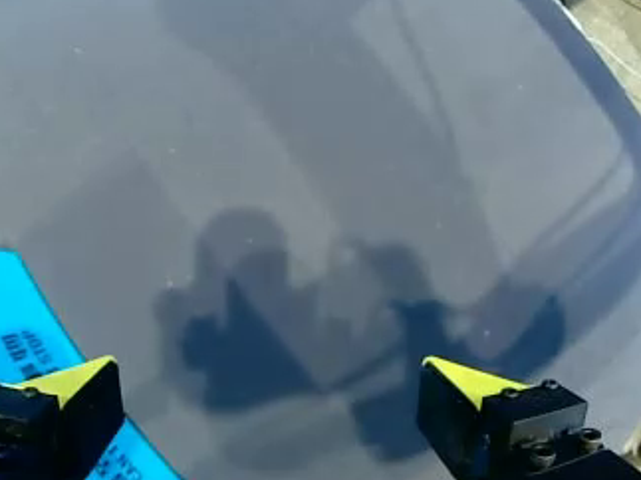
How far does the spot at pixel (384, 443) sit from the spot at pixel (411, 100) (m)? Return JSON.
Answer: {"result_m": 0.303}
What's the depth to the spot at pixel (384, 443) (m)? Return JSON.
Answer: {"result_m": 0.331}
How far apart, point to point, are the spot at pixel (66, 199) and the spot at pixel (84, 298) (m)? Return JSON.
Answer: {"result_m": 0.087}
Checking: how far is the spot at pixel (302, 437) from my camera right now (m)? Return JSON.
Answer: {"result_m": 0.322}
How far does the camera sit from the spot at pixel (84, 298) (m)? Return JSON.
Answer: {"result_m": 0.305}
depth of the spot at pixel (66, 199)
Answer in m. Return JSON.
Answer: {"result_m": 0.309}
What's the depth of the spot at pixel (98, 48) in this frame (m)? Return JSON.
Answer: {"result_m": 0.322}
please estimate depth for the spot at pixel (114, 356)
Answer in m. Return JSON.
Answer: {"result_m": 0.305}
